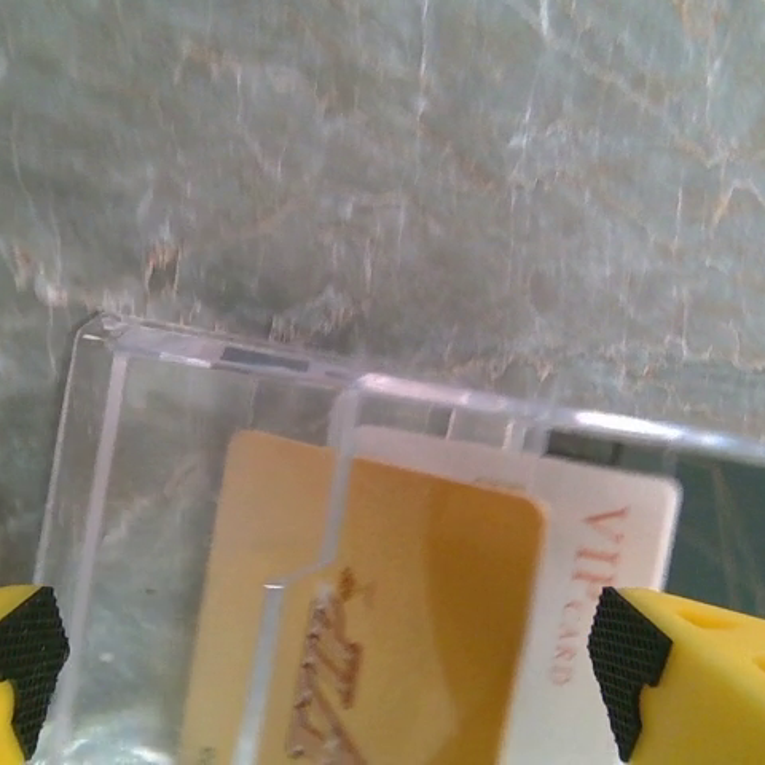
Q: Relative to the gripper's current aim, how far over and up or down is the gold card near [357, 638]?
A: 6 mm right; 15 mm down.
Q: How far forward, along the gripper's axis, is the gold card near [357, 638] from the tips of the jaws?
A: 9 mm.
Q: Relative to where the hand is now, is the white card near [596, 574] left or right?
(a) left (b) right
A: (b) right
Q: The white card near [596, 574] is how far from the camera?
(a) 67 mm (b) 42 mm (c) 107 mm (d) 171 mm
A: (c) 107 mm
